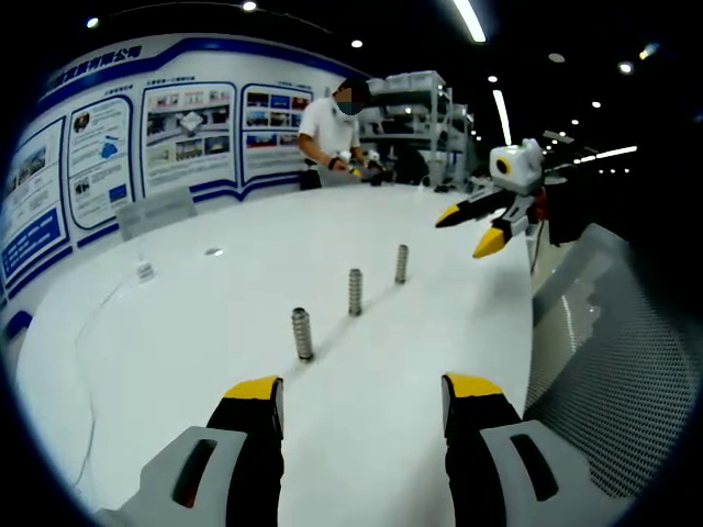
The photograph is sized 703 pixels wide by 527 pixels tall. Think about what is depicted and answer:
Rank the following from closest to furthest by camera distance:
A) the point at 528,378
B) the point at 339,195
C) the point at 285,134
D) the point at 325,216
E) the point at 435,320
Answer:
the point at 528,378
the point at 435,320
the point at 325,216
the point at 339,195
the point at 285,134

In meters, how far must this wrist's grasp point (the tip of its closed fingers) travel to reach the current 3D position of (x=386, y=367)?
0.10

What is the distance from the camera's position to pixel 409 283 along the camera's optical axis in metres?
0.35

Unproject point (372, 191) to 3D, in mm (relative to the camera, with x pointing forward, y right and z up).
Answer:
(1275, 88, 445)

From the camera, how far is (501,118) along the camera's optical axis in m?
3.12

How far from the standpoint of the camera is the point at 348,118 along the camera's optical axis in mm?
1302

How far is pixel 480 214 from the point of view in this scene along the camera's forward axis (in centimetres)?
31.0

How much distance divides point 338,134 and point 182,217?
1049 mm

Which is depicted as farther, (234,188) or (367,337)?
(234,188)

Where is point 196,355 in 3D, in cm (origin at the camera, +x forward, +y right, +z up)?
(19.9, -17.8, -9.4)

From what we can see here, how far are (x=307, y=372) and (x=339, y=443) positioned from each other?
0.255 feet

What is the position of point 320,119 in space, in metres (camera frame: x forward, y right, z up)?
(1.228, -0.234, 0.945)

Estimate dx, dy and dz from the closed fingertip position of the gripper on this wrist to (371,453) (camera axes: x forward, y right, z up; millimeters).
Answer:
(14, 7, -75)

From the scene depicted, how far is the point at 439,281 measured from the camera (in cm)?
35.8

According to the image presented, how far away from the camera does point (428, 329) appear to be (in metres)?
0.26

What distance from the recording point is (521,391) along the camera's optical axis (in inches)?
6.41

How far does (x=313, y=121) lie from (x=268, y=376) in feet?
4.80

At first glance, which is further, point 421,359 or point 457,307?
point 457,307

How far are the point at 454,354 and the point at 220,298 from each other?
320mm

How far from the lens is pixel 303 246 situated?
0.48 m

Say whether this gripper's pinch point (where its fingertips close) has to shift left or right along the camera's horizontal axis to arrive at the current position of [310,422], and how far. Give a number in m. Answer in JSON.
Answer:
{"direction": "left", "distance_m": 0.041}

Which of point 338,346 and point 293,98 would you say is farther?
point 293,98

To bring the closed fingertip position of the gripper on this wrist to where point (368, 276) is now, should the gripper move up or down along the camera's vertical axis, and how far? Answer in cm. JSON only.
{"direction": "up", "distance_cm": 4.8}

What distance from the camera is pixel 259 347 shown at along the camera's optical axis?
0.22 m

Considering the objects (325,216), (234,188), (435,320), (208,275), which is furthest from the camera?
(234,188)

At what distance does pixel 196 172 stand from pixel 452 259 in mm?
2202

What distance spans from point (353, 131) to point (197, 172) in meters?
1.45
